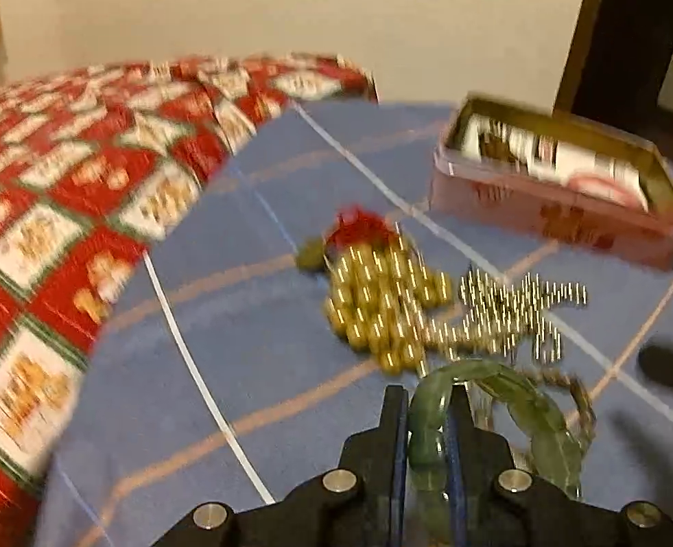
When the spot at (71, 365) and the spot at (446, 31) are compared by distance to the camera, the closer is the spot at (71, 365).
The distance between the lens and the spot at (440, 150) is 271 mm.
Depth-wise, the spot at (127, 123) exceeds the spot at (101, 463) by 256 mm.
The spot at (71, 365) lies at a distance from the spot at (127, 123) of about 301 mm.
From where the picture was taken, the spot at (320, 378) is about 195 mm away.
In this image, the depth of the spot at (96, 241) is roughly 282 mm.
